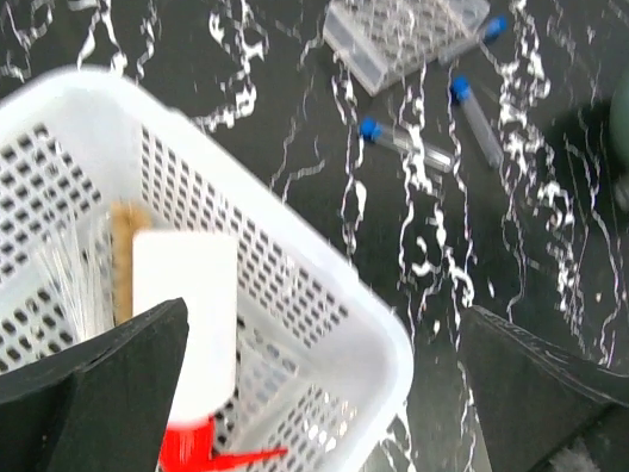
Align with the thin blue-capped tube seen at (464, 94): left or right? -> Easy: right.
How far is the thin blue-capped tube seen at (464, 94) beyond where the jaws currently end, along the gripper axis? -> 304 mm in the pointing direction.
